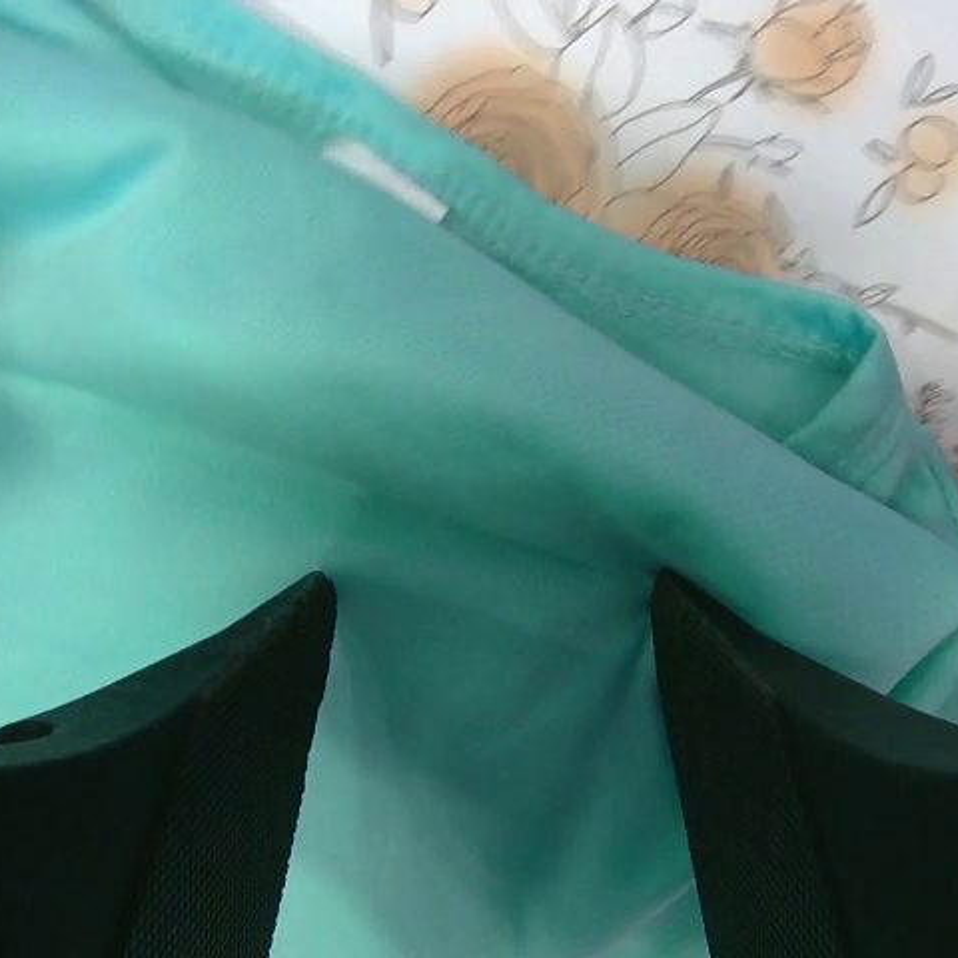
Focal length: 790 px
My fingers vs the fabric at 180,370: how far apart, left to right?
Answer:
Should be 5.5 centimeters to the left.
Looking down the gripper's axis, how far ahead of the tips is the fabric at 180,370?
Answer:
2.4 centimeters from the fingertips.
